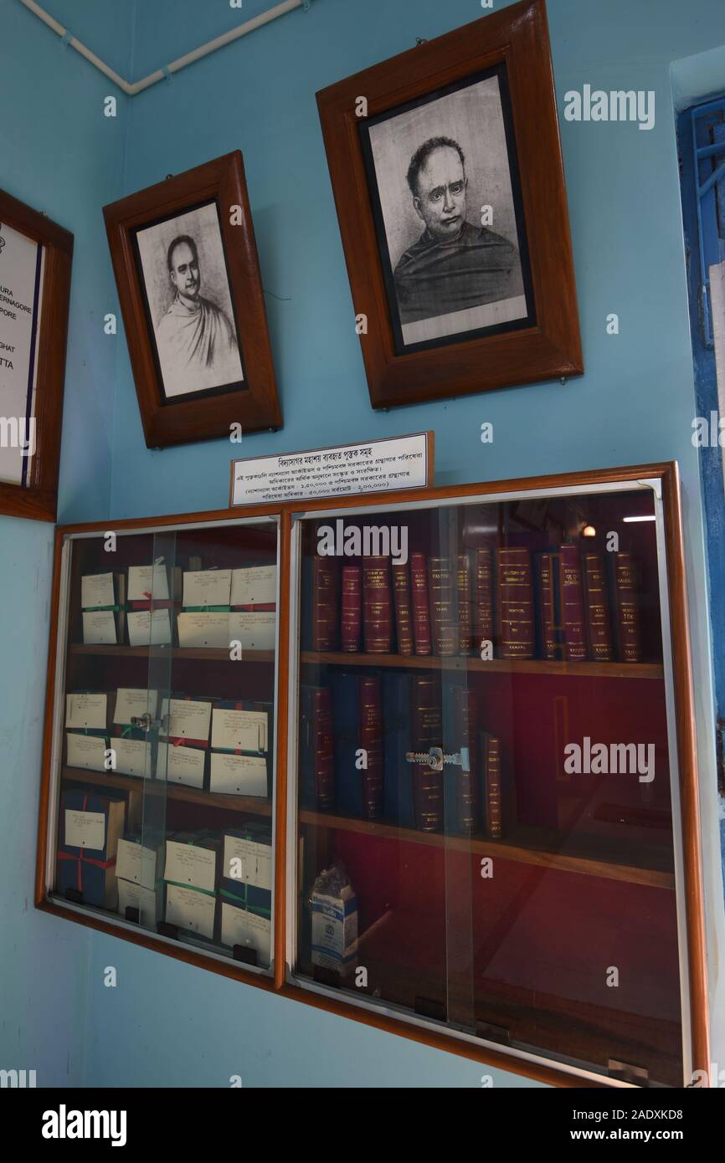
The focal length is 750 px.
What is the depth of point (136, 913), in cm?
145.8
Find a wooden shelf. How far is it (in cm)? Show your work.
Location: (530, 849)
Endpoints: (299, 817), (673, 873)
Apparent span = √((673 - 299)² + (873 - 817)²) = 378 px
Physical span ≈ 54.8 cm
Depth = focal length · physical span / apparent span = 750 · 54.8 / 378 = 108.7 cm
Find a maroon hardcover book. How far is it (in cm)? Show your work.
Location: (423, 745)
Endpoints: (426, 674), (429, 831)
Apparent span = √((429 - 426)² + (831 - 674)²) = 157 px
Physical span ≈ 25.1 cm
Depth = focal length · physical span / apparent span = 750 · 25.1 / 157 = 119.9 cm
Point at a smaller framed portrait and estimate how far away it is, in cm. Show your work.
Location: (194, 306)
Endpoints: (178, 176), (208, 438)
Apparent span = √((208 - 178)² + (438 - 176)²) = 264 px
Physical span ≈ 58.0 cm
Depth = focal length · physical span / apparent span = 750 · 58.0 / 264 = 164.8 cm
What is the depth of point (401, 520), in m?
1.242
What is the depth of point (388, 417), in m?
1.484
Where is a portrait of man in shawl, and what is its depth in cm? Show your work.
Location: (190, 304)
Endpoints: (178, 215), (202, 390)
Apparent span = √((202 - 178)² + (390 - 215)²) = 177 px
Physical span ≈ 38.8 cm
Depth = focal length · physical span / apparent span = 750 · 38.8 / 177 = 164.4 cm
